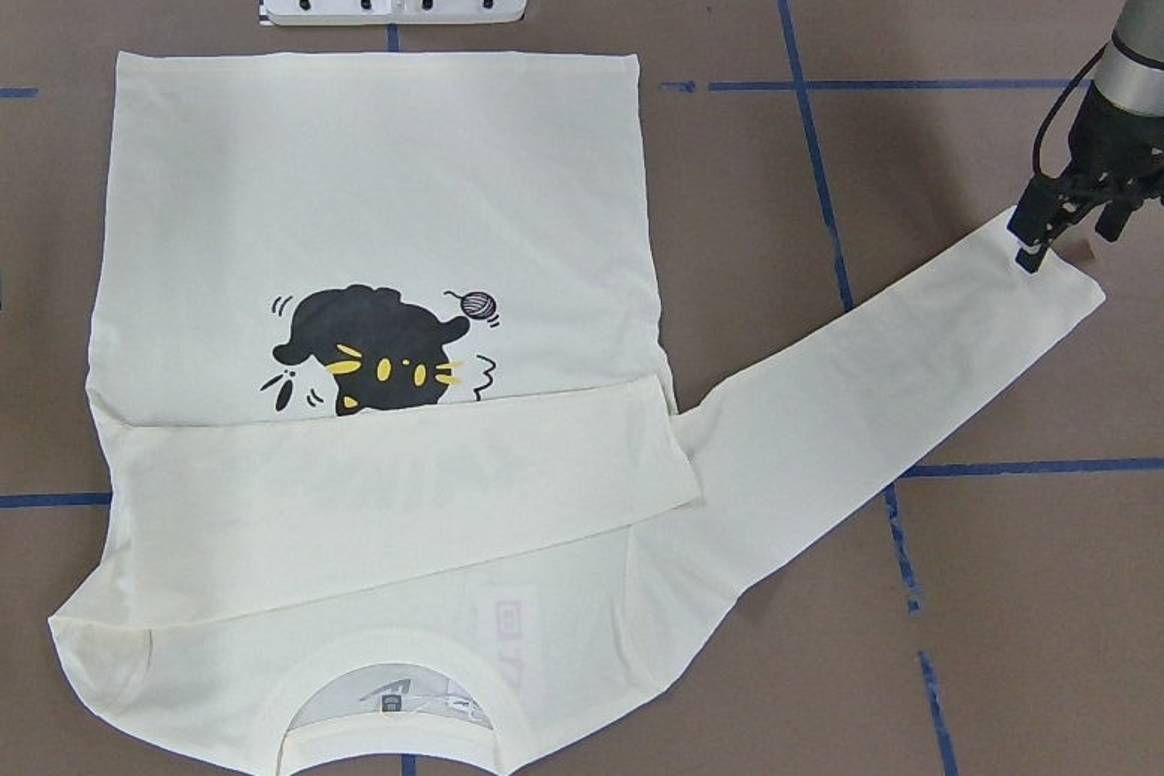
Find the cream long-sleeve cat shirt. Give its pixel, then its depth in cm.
(396, 441), 84.1 cm
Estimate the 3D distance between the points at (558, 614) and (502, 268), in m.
0.30
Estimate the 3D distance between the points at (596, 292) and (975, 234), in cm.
36.2
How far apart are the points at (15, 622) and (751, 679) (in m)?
0.56
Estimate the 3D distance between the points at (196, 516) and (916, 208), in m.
0.70
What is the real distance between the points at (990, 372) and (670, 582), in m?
0.35
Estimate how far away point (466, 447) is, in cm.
84.6
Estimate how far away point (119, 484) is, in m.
0.81
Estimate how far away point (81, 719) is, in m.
0.75
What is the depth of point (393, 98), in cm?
98.8
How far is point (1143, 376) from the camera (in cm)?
91.4
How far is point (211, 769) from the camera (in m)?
0.74
